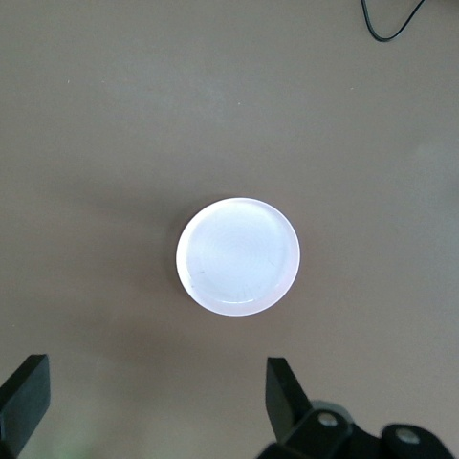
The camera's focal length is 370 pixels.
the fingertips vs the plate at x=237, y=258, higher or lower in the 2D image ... Lower.
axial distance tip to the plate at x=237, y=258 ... 40.6 centimeters.
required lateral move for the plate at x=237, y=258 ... Right.
